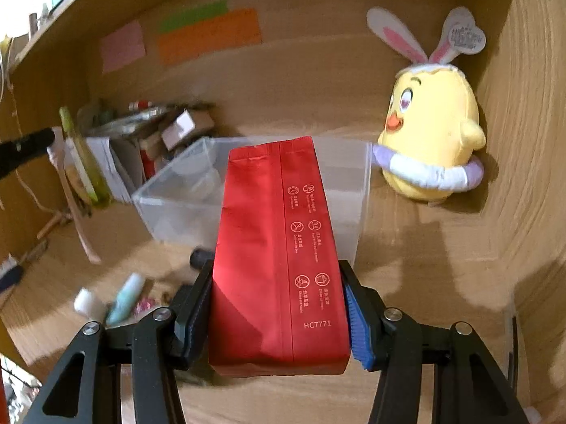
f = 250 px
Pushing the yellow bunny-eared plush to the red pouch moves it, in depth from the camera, closer
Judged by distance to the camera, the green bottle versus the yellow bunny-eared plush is farther.
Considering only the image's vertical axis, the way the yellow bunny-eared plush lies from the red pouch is up.
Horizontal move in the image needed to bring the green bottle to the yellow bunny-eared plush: right.
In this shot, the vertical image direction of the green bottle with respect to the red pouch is up.
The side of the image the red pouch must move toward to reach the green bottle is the left.
